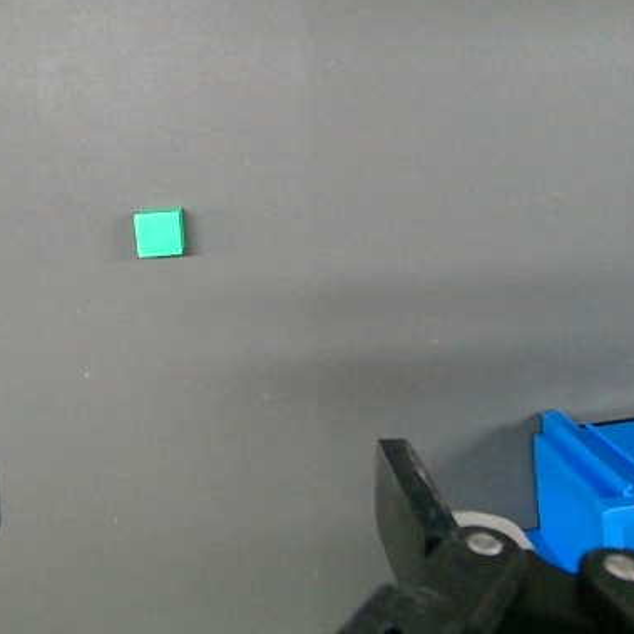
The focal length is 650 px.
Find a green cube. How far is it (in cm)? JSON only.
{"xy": [159, 228], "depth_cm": 52.1}
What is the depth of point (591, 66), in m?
0.526
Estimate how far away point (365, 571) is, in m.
0.604
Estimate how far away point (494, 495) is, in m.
0.589
